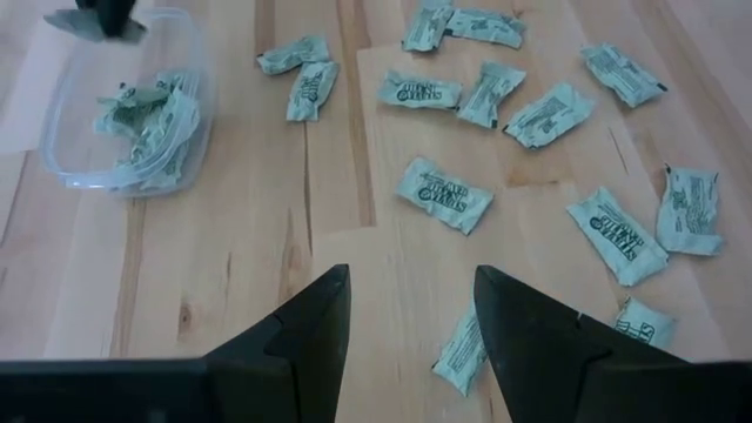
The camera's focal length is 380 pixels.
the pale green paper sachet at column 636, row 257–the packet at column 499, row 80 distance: 14.9 centimeters
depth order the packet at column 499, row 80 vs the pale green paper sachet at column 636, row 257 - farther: the packet
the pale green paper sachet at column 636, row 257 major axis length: 5.5 centimeters
